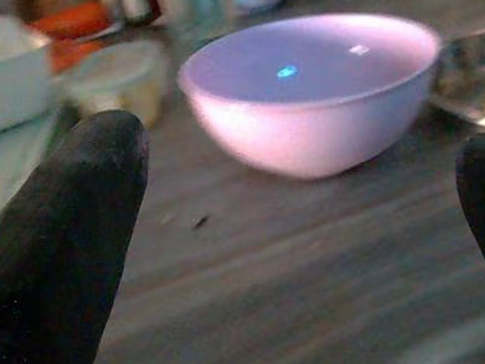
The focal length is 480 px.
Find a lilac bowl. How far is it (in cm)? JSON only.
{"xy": [307, 89], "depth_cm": 31.9}
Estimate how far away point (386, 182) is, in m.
0.261
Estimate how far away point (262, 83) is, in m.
0.314
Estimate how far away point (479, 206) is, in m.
0.092
